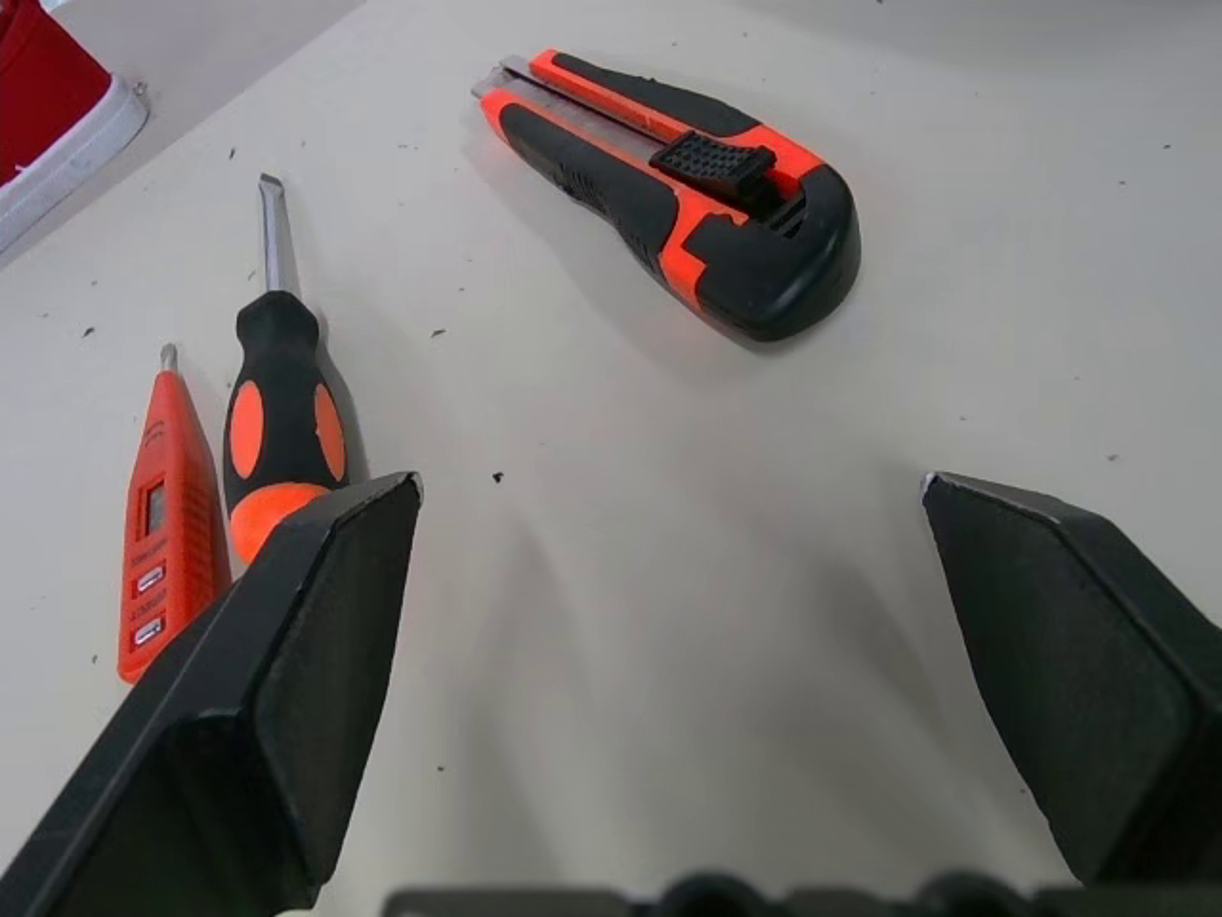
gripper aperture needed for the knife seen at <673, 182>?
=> 3.6 centimetres
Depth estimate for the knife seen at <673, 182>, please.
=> 15.0 centimetres
